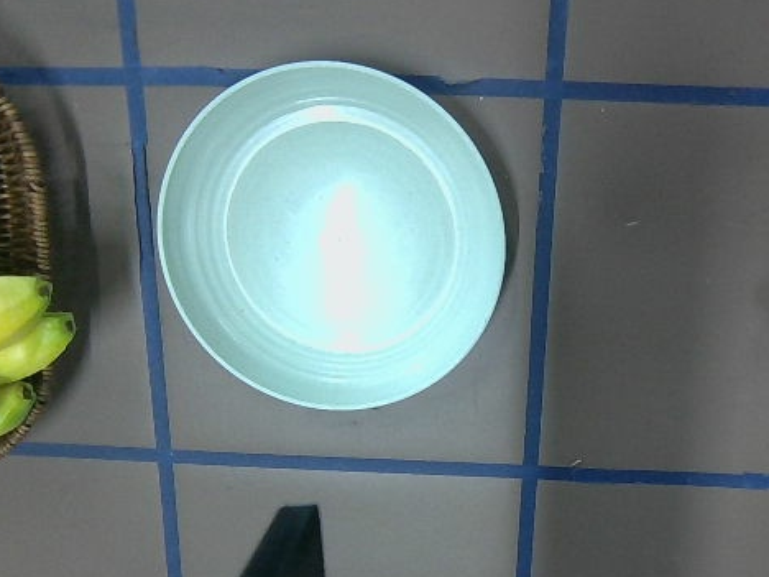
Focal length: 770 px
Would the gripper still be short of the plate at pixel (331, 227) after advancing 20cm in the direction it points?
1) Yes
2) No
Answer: 1
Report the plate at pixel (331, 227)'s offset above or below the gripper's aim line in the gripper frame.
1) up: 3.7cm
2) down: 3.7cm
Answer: 1
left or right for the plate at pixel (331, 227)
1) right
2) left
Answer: 2
